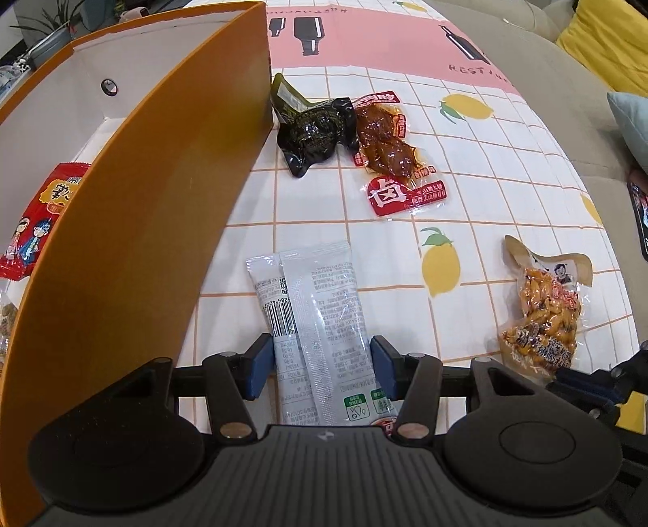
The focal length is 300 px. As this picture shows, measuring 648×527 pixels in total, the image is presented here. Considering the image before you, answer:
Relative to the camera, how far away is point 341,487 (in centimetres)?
4.5

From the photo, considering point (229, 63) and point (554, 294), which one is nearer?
point (229, 63)

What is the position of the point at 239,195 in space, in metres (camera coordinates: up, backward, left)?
(0.053, -0.205, 0.061)

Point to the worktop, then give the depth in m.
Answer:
(506, 170), 0.238 m

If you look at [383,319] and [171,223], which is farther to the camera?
[383,319]

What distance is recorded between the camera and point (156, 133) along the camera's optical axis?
9.4cm

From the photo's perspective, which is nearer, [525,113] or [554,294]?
[554,294]

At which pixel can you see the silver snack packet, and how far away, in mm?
(320, 324), 153 mm

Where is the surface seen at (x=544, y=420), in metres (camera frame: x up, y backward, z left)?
(-0.037, -0.053, -0.054)

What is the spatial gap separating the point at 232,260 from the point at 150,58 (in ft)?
0.645

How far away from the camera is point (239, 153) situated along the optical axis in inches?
7.25

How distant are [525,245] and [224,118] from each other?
23.4 centimetres

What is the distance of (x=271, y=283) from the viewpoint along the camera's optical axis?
0.163 metres

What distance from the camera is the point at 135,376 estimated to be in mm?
77

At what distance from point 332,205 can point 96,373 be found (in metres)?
0.173

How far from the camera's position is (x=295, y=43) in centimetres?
31.7

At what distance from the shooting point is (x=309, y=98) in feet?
0.849

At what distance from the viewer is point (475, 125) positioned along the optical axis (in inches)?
10.35

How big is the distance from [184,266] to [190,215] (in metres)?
0.027

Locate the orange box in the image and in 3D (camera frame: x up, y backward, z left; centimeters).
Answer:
[134,227], at (1.6, -9.7, 7.3)
